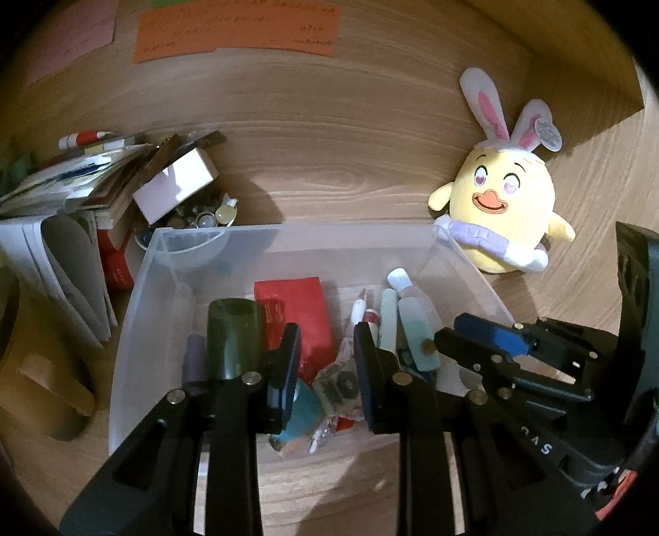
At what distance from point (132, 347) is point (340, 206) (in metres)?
0.27

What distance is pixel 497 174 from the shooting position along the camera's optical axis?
0.23 m

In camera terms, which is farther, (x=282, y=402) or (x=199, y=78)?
(x=199, y=78)

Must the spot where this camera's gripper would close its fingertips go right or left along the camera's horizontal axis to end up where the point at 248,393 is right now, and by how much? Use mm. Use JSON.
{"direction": "left", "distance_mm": 25}

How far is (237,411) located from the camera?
61 mm

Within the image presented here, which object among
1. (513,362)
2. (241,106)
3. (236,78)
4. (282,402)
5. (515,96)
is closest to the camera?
(282,402)

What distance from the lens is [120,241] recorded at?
0.16 metres

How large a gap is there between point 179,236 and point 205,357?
8.6cm

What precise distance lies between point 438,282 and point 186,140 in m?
0.28

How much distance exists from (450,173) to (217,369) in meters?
0.36

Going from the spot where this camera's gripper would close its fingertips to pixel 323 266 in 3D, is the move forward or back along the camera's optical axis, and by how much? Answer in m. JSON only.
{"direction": "forward", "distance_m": 0.081}

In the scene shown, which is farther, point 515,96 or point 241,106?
point 515,96

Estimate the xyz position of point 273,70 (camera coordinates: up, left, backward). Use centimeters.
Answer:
(18.0, 5.2, -17.3)

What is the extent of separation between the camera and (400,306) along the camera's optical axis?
0.739ft

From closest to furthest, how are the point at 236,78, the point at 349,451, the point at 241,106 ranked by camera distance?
the point at 349,451 < the point at 236,78 < the point at 241,106

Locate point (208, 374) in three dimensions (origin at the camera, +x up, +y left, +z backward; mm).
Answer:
(-63, 75, -134)

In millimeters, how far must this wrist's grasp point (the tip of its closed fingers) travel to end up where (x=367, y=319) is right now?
80

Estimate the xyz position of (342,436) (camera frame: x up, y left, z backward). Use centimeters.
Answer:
(-11.1, -0.8, -14.6)

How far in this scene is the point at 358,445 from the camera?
0.469 feet

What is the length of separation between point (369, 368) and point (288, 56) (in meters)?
0.25

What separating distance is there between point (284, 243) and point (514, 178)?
0.26m

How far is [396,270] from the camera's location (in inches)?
9.69

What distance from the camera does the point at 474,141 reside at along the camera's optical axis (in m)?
0.29

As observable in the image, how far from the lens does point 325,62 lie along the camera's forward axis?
0.18 meters

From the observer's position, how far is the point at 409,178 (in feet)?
1.02

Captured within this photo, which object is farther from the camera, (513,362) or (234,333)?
(234,333)

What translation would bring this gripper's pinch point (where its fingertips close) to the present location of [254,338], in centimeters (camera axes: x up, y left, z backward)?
(-0.7, 4.7, -1.8)
